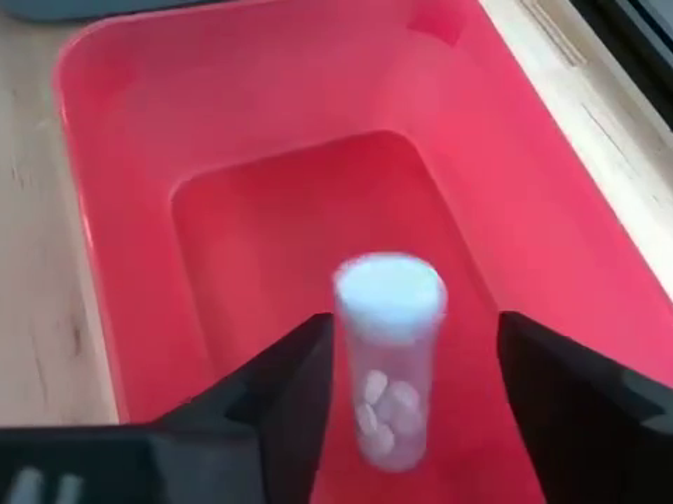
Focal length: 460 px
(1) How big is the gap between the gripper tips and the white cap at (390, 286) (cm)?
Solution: 1.4 cm
